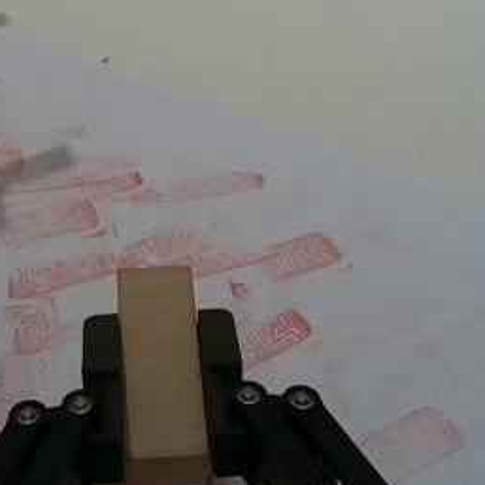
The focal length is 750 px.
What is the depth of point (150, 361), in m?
0.162
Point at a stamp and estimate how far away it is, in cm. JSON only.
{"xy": [157, 376], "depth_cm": 16.0}
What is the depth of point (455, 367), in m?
0.190
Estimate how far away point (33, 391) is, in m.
0.195
